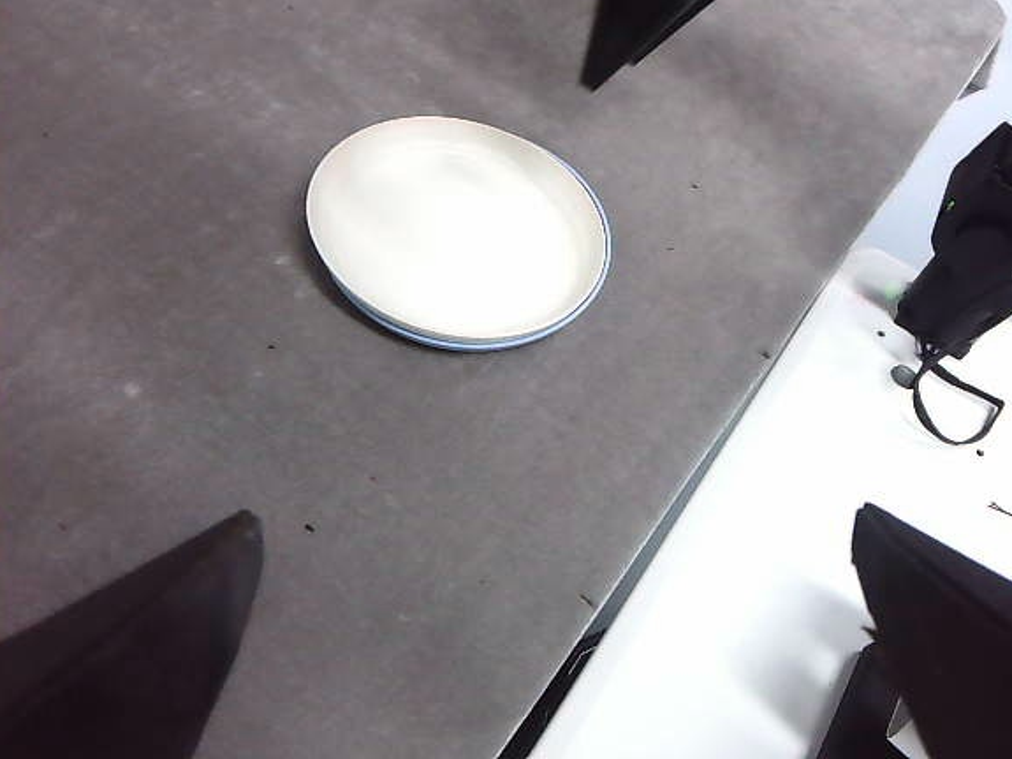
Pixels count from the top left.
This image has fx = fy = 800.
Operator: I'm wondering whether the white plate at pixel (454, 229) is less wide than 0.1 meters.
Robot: No
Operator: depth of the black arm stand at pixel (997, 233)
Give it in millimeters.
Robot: Approximately 500 millimeters
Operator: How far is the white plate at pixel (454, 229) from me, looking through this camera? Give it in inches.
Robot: Approximately 22.4 inches
